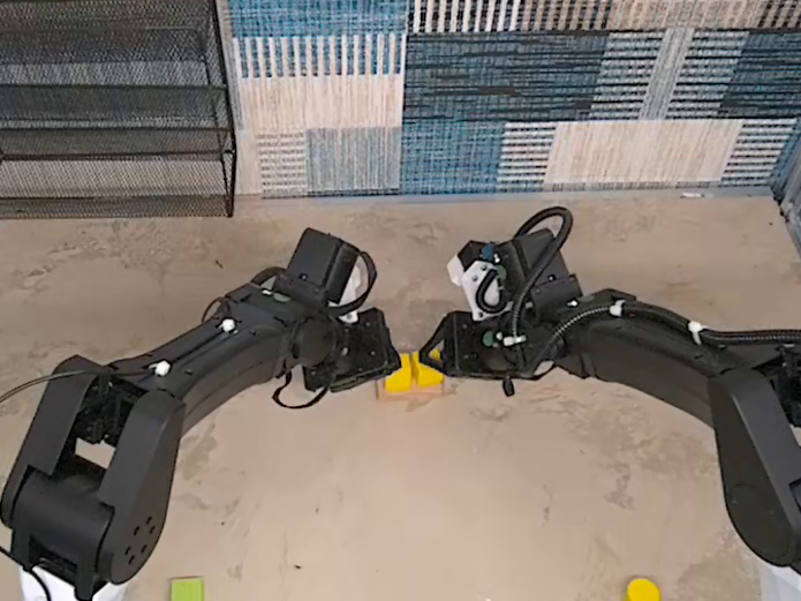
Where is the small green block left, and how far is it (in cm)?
(187, 594), 87.3 cm
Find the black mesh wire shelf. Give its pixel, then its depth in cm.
(52, 87), 112.2 cm
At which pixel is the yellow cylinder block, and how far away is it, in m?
(643, 594), 0.861 m
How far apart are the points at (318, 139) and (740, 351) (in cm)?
70.7
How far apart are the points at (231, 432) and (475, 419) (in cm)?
28.3
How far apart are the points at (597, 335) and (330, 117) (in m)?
0.564
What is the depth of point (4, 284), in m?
1.144
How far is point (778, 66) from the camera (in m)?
1.113
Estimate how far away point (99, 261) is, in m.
1.176
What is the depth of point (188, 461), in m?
0.982
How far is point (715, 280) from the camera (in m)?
1.144
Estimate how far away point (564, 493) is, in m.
0.949
